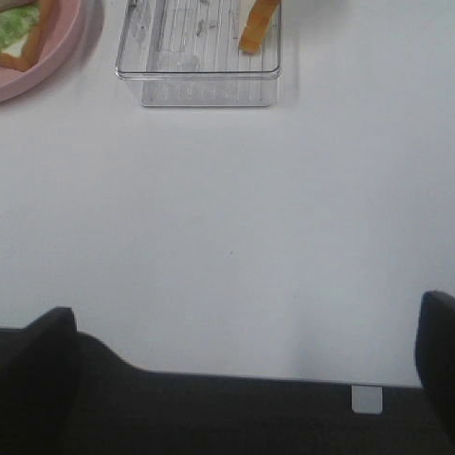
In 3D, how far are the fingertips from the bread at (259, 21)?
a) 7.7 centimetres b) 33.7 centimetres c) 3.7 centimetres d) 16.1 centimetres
b
